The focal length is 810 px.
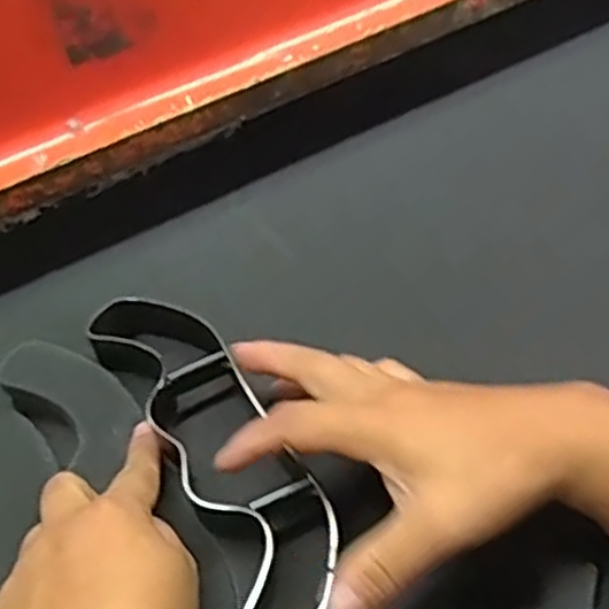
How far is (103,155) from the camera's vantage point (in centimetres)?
47.4

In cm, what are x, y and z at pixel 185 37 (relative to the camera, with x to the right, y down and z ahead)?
(-6.7, -15.1, 47.4)

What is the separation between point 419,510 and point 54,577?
6.10 inches

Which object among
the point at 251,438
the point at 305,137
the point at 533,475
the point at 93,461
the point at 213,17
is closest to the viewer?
the point at 533,475

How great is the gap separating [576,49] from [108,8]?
0.32 meters

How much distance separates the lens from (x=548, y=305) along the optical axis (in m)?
0.50

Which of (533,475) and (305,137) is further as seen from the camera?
(305,137)

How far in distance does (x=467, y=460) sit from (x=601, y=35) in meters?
0.40

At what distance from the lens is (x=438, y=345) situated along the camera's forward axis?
0.50 metres

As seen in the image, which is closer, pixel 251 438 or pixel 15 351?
pixel 251 438

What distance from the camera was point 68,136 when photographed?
18.59 inches

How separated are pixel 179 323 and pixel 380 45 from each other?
0.22 meters

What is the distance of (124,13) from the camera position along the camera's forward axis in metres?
0.45

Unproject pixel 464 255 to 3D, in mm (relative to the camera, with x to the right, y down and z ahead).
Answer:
(103, -31, 524)

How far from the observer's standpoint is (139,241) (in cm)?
53.9

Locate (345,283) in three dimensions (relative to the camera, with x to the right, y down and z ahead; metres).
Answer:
(0.026, -0.013, 0.515)

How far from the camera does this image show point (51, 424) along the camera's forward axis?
44.0cm

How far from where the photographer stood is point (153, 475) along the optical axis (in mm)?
395

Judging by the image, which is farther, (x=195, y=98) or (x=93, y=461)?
(x=195, y=98)

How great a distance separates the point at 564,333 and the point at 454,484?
0.21 m

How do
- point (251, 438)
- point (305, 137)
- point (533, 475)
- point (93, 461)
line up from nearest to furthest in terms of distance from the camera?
point (533, 475), point (251, 438), point (93, 461), point (305, 137)

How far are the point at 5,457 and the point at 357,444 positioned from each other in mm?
198

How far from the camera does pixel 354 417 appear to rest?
34.7 centimetres
